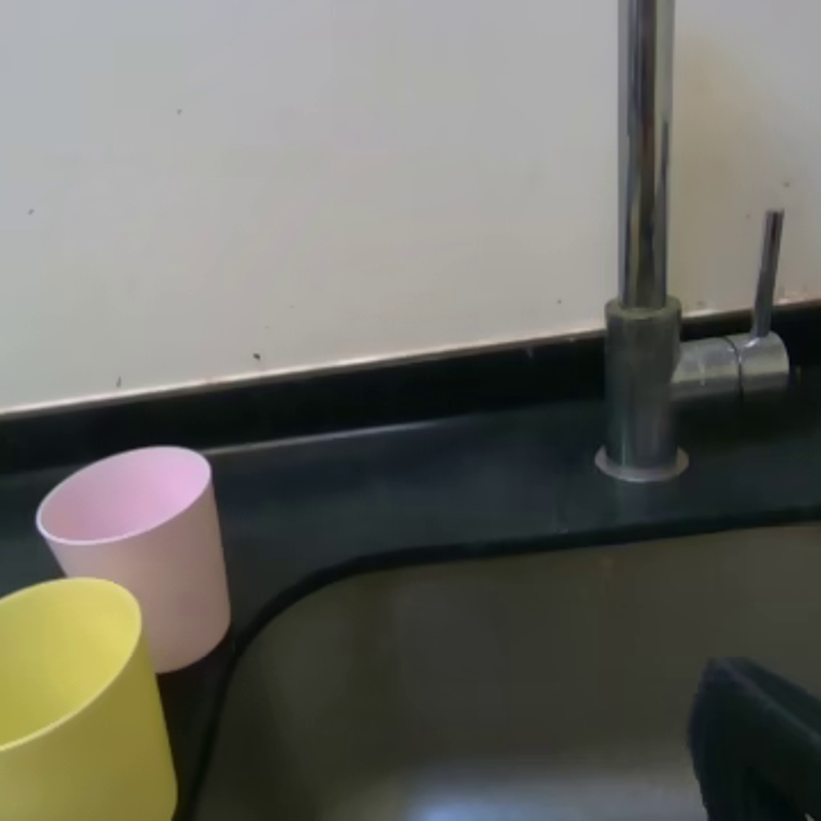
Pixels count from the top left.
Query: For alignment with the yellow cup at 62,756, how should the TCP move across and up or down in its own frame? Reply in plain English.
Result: Move the gripper 78mm left and 109mm down.
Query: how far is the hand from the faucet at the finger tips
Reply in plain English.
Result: About 324mm straight-line.
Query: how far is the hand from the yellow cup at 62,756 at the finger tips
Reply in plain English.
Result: About 151mm straight-line.
